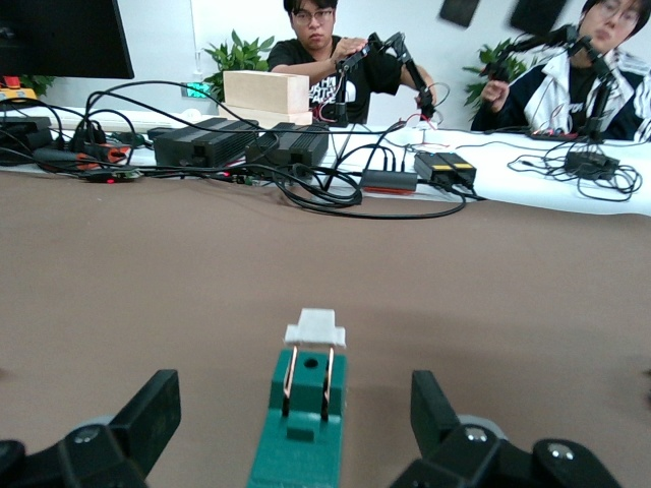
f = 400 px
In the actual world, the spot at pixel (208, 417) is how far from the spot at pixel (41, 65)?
The segment joining the spot at pixel (208, 417) and the spot at pixel (41, 65) has a length of 839 millimeters.
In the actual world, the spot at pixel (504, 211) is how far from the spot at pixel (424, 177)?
The segment joining the spot at pixel (504, 211) and the spot at pixel (424, 177) has a length of 193 millimeters.
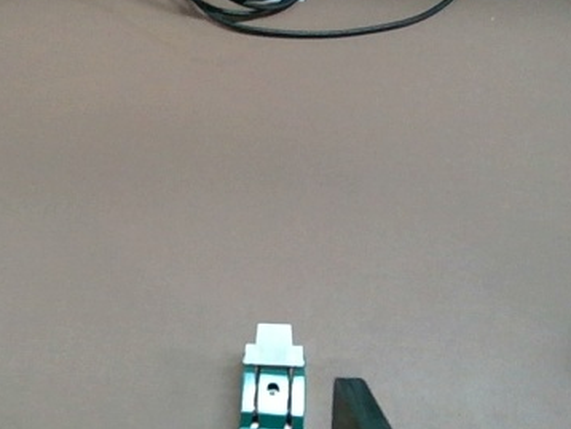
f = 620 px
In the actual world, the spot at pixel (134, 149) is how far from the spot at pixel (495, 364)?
The segment joining the spot at pixel (134, 149) and the spot at pixel (495, 364) has a length of 332 millimeters.
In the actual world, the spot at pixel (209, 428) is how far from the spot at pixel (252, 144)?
The segment joining the spot at pixel (209, 428) and the spot at pixel (252, 144) has a length of 237 millimeters.
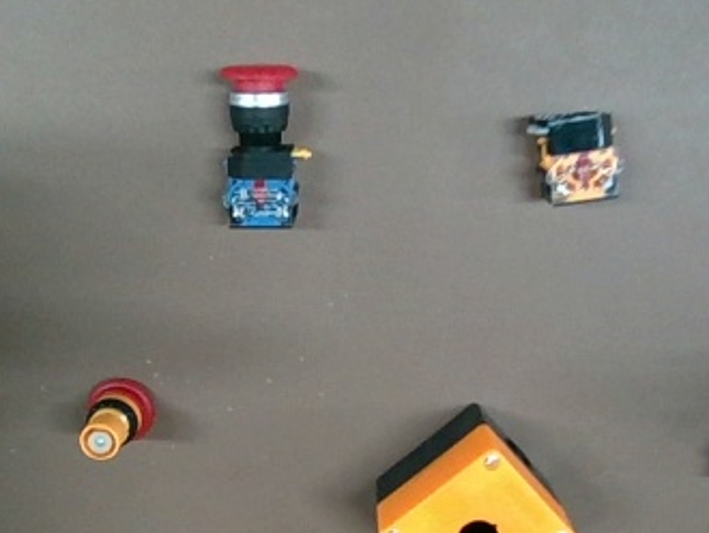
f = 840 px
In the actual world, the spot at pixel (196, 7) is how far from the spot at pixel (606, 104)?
The segment joining the spot at pixel (196, 7) and the spot at pixel (606, 104) has a length of 212 millimeters.
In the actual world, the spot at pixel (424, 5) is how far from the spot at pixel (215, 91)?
The segment joining the spot at pixel (424, 5) and the spot at pixel (215, 91) has a length of 112 millimeters.
